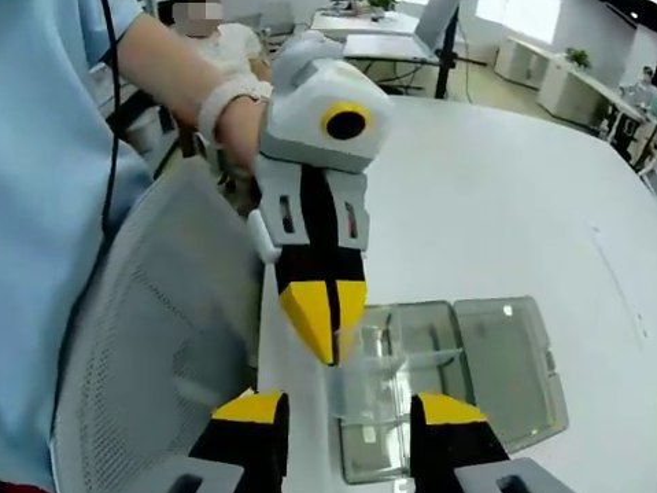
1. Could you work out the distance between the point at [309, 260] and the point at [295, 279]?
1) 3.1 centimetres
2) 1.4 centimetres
2) 1.4 centimetres
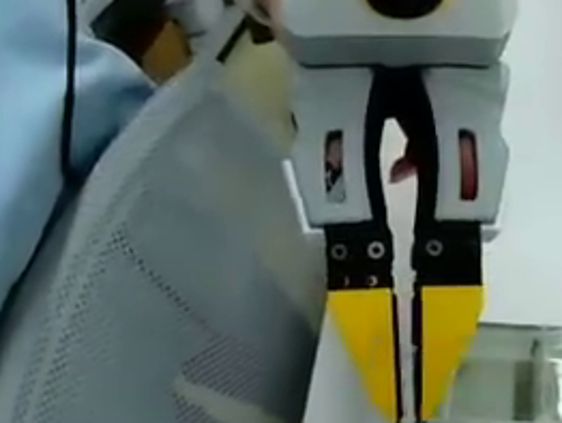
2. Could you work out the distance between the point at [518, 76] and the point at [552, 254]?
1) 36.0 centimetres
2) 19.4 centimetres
2) 19.4 centimetres
